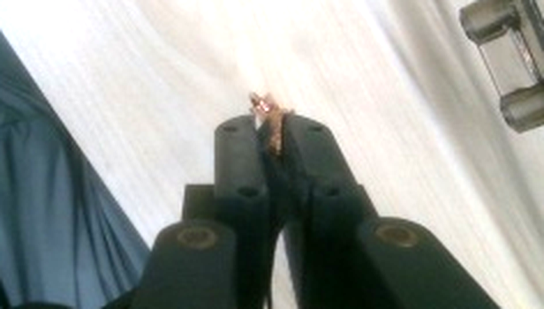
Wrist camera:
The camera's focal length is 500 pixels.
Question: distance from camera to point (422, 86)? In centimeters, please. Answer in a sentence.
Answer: Measured from the camera, point (422, 86) is 16.8 cm away.

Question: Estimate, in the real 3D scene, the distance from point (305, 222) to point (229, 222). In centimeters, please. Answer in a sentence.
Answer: The distance separating point (305, 222) and point (229, 222) is roughly 1.2 cm.

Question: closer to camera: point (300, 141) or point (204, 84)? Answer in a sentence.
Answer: Between point (300, 141) and point (204, 84), the one more in the foreground is point (300, 141).

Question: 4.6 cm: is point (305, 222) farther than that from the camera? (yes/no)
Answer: Yes

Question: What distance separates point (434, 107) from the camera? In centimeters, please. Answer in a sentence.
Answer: Point (434, 107) appears at a camera distance of 17.0 cm.

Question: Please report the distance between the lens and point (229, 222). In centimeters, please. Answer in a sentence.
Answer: The image puts point (229, 222) at a depth of 8.0 cm.

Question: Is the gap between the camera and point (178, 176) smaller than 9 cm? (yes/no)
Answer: No

